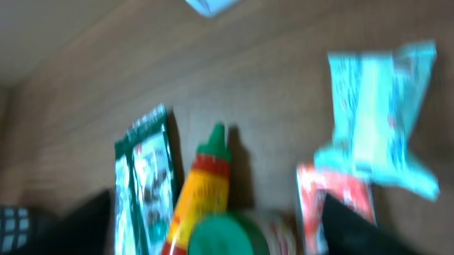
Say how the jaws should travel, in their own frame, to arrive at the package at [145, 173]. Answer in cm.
Left 9.9 centimeters; down 17.9 centimeters; forward 23.3 centimeters.

